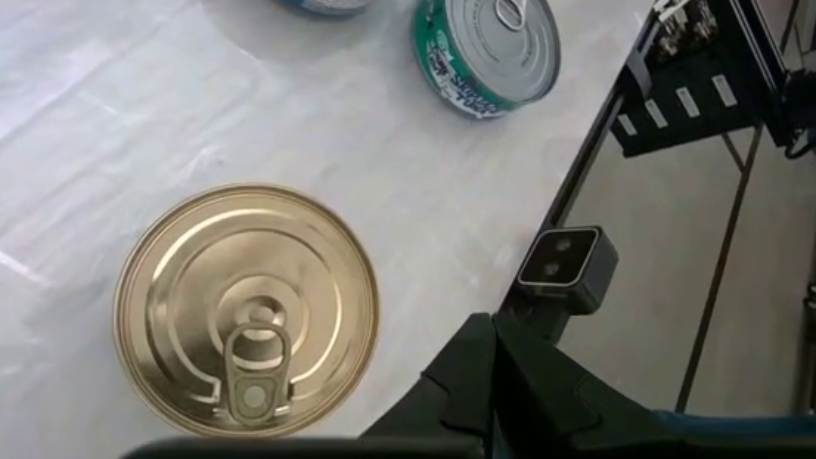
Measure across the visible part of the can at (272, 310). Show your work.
True size ~ 8.4 cm
Endpoints: (114, 310), (377, 310)
Size in the image = 377 - 114 = 263 px
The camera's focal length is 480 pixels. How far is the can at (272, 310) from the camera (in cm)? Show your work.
Depth = focal length * true size / size in the image = 480 * 8.4 / 263 = 15.3 cm
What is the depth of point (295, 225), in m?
0.17
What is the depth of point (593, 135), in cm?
37.6
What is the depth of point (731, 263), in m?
2.39
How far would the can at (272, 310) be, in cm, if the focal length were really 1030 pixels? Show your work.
Depth = focal length * true size / size in the image = 1030 * 8.4 / 263 = 32.9 cm
